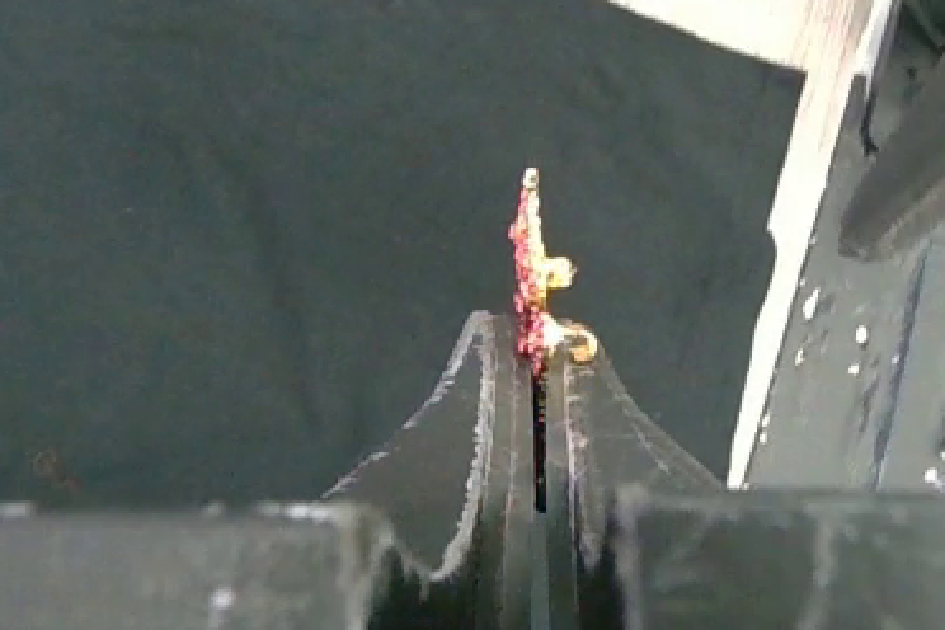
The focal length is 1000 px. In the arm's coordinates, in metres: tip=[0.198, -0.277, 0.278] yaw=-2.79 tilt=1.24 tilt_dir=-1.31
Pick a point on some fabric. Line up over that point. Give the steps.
Fabric: pixel (138, 146)
Going straight down, the gripper lands at: (533, 335)
Error right in the image ~ -0.101 m
Error up in the image ~ 0.130 m
Image right, in the arm's axes = (cos(yaw), sin(yaw)) = (cos(-2.79), sin(-2.79)) = (-0.939, -0.344)
Image up, in the arm's axes = (-sin(yaw), cos(yaw)) = (0.344, -0.939)
Move = error right * image right + error up * image up = -0.101 * (-0.939, -0.344) + 0.130 * (0.344, -0.939) = (0.140, -0.087) m
Target = tip + move = (0.198, -0.277) + (0.140, -0.087) = (0.338, -0.364) m
Length of the move = sqrt(0.140**2 + (-0.087)**2) = 0.165 m
Lined up to begin with (within 0.02 m)? 0.165 >= 0.02, so no
